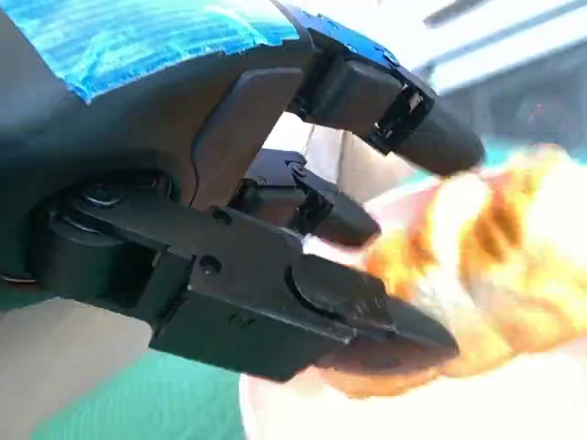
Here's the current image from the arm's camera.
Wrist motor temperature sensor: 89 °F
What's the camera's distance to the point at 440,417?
20.0 cm.
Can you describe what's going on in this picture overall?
A dark robotic hand with jointed fingers reaches in from the left, with a strip of blue material on top of it. Beyond its fingertips is a blurry orange and white object over a pale pinkish surface. A green area shows at the lower left, and the background is bright and out of focus.
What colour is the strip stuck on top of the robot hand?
The strip is bright blue.
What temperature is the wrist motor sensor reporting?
89 °F
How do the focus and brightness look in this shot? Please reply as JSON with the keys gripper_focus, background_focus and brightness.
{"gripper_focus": "fairly sharp", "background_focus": "blurry", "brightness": "very bright, with washed-out areas"}
